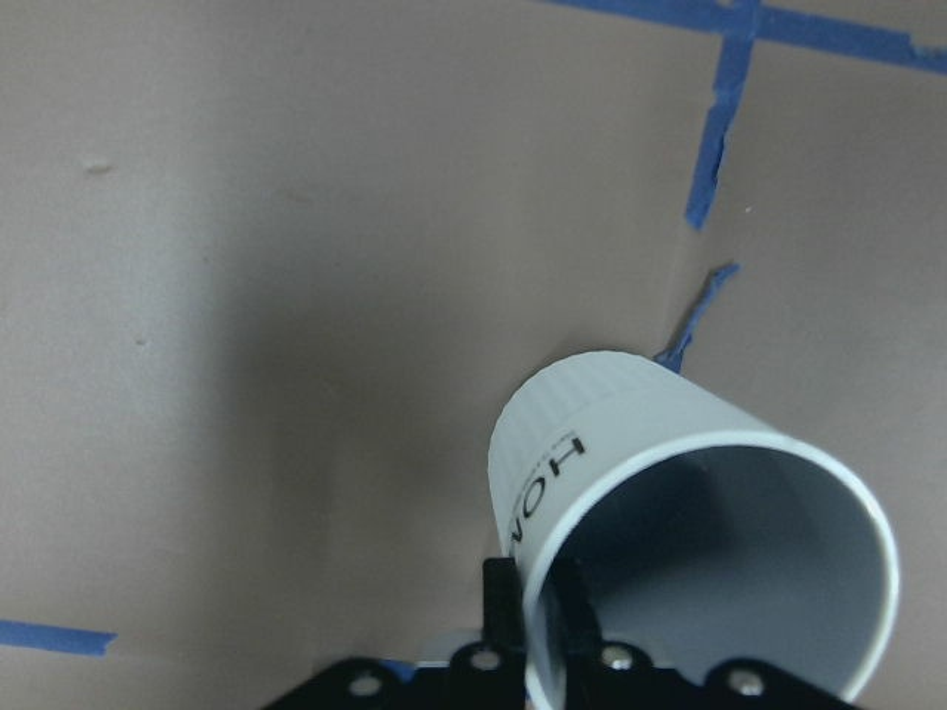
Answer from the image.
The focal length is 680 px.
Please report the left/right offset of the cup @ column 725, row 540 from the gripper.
Right 6.1 centimetres.
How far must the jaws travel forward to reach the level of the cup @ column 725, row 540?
4.3 centimetres.
